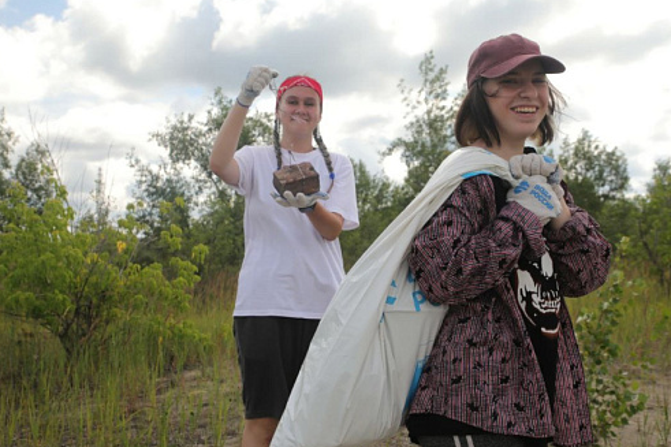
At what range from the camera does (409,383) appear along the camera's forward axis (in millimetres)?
1448

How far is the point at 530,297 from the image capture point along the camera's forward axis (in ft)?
4.94

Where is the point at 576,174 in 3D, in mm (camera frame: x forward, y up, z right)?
(27346, 2227, 10905)

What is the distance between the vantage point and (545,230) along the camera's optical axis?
5.34 feet

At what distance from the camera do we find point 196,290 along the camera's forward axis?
332 inches

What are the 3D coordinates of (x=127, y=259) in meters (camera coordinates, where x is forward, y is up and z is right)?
(5.16, -0.30, -1.77)

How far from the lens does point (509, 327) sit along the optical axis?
145 centimetres

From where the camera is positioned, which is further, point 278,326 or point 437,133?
point 437,133

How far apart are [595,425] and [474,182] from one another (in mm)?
2546

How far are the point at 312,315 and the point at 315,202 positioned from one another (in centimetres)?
42

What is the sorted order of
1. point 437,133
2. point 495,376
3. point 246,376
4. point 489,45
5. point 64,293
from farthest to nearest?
point 437,133 → point 64,293 → point 246,376 → point 489,45 → point 495,376

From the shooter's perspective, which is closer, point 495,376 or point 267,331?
point 495,376

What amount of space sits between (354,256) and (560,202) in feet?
39.5

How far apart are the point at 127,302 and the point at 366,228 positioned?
9897 millimetres

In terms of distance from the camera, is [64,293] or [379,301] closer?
[379,301]

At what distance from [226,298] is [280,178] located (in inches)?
237

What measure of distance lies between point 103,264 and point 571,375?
4310mm

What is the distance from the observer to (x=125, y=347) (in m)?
4.98

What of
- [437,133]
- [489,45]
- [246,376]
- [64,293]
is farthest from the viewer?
[437,133]

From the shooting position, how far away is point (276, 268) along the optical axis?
225 cm

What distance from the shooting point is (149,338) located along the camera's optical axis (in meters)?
5.28

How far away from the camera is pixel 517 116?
161 centimetres

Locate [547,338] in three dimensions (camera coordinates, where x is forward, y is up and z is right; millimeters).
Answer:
(1501, -287, 530)
